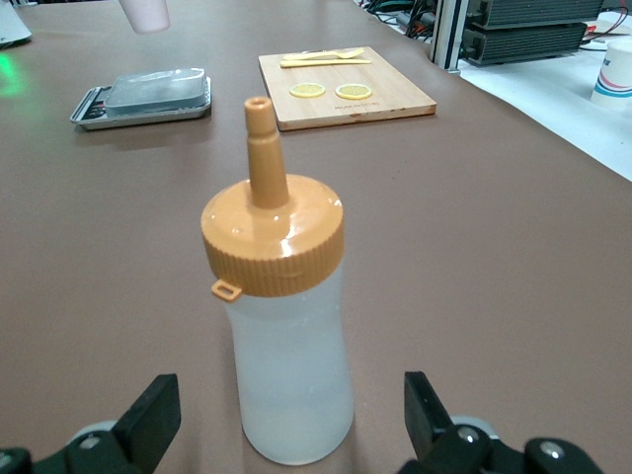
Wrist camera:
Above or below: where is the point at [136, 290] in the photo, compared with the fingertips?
above
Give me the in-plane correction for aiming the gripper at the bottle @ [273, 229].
left: 0.005 m; up: 0.066 m
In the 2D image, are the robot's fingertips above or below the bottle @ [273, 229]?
below
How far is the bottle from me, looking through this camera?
0.129 m
